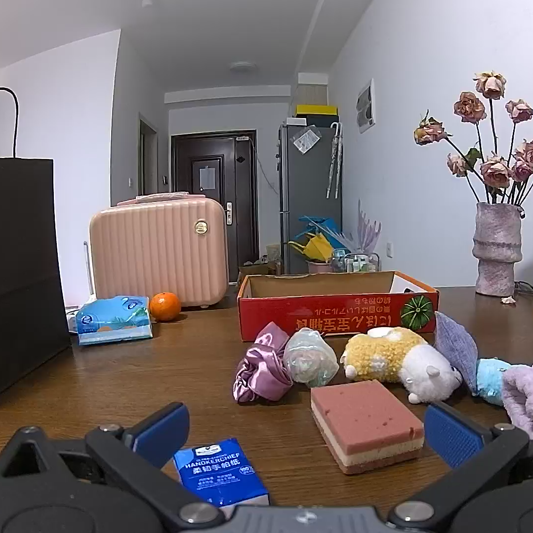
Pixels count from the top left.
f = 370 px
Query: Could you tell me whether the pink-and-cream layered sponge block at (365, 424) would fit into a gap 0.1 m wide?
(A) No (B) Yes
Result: (B)
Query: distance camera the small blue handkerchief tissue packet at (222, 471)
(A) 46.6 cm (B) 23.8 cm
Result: (B)
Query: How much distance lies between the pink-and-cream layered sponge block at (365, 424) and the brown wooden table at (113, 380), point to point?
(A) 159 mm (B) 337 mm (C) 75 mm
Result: (B)
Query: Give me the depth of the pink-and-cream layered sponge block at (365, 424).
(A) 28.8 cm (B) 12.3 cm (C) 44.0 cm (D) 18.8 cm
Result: (A)
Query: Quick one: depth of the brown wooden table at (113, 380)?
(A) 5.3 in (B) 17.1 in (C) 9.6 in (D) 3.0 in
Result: (B)
